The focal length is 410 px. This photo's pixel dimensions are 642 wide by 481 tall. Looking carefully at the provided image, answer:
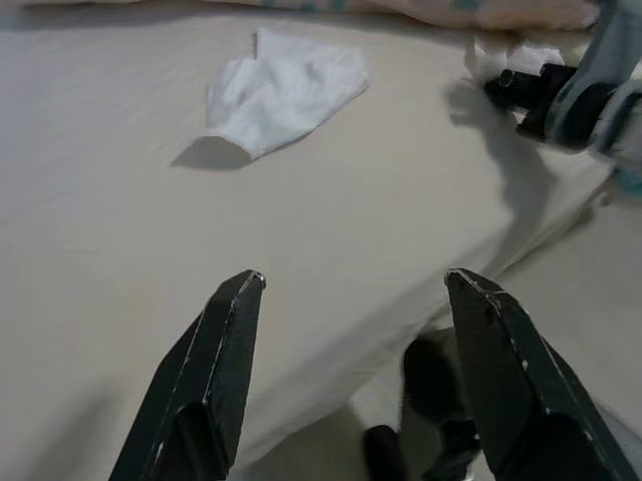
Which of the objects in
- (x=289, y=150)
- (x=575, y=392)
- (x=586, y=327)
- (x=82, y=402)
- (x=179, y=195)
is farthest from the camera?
(x=586, y=327)

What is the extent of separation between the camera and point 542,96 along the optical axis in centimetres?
34.8

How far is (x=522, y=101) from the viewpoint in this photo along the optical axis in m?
0.369

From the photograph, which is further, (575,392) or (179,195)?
(179,195)

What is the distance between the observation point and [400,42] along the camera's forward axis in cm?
39.7

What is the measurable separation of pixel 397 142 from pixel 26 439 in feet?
0.948

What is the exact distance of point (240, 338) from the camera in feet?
0.291

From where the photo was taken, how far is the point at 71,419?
0.188m

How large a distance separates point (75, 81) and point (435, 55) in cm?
31.3

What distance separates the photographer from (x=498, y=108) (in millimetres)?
390

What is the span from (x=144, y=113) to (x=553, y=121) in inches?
12.26

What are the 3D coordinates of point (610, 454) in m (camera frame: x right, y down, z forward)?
(0.042, 0.032, 0.062)

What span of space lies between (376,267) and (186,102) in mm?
179

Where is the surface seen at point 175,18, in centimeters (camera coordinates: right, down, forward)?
(-12.6, -18.2, 33.7)

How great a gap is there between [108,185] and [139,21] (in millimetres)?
164

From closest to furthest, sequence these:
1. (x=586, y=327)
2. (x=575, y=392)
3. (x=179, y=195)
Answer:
(x=575, y=392), (x=179, y=195), (x=586, y=327)

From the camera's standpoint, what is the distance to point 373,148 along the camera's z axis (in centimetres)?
31.5

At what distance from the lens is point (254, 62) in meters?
0.309

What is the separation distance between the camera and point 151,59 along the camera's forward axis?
0.311 meters

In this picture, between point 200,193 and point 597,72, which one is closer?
point 200,193

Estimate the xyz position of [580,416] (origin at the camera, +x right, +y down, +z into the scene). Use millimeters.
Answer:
(40, 28, 66)

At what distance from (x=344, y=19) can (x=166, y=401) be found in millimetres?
397

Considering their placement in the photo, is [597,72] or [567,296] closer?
[597,72]
